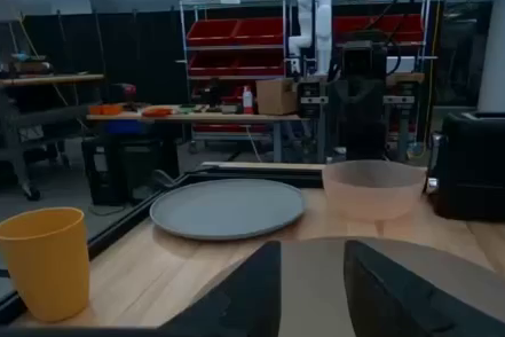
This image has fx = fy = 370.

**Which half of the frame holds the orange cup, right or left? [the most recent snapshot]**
left

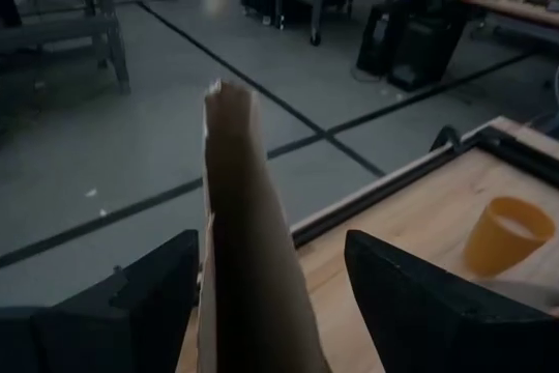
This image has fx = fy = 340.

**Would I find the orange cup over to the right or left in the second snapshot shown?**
right

